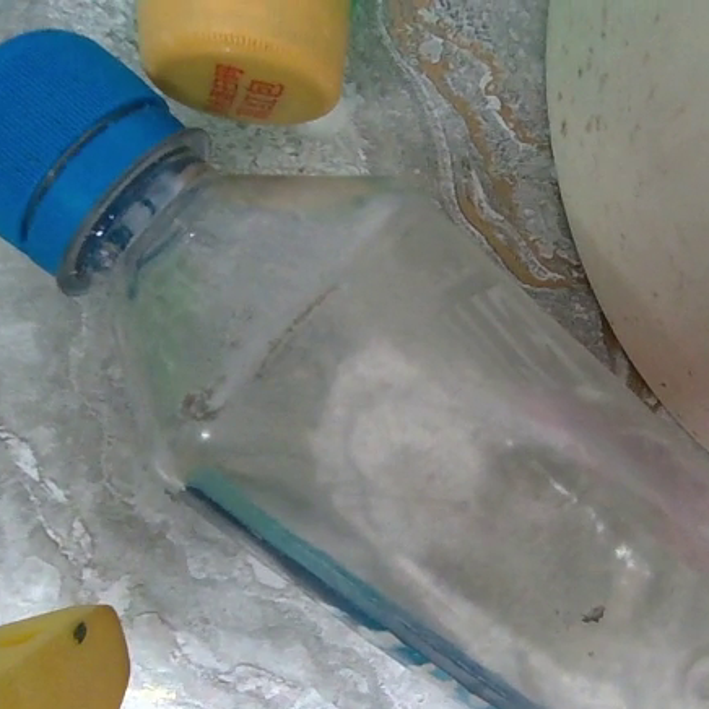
<question>If the items were listed from top to bottom as they appear in the image, would the bottle @ 350,386 come before the blue cap @ 46,122?</question>
<answer>no</answer>
<question>Trimming the image from the top edge downward, which of the bottle @ 350,386 or the blue cap @ 46,122 stays visible longer?</question>
<answer>the bottle</answer>
<question>After mirroring the image top-to-bottom, is the yellow cap @ 247,60 on the right or left side?</question>
<answer>left</answer>
<question>If the yellow cap @ 247,60 were nudged slightly to the left from the camera's view, would the yellow cap @ 247,60 and the blue cap @ 46,122 end up further apart or closer together?</question>
<answer>closer together</answer>
<question>Numbering the items starting from the image's right edge, which gets number 1, the bottle @ 350,386 or the blue cap @ 46,122?</question>
<answer>the bottle</answer>
